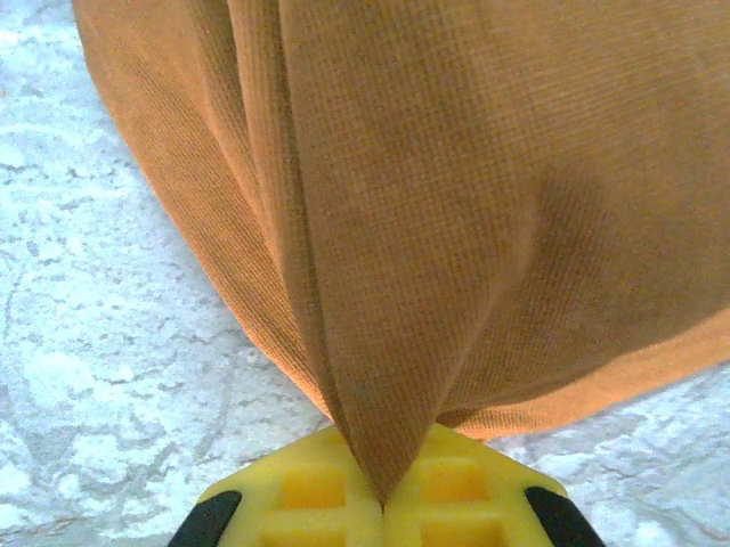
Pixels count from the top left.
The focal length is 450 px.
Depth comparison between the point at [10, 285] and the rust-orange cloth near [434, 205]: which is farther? The point at [10, 285]
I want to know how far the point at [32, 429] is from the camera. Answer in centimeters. 9.5 centimeters
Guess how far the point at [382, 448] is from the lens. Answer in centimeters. 7.2 centimeters
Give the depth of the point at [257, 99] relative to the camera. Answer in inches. 2.6 inches
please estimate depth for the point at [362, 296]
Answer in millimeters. 68 millimeters
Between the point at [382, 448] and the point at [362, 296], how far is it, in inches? 1.0 inches
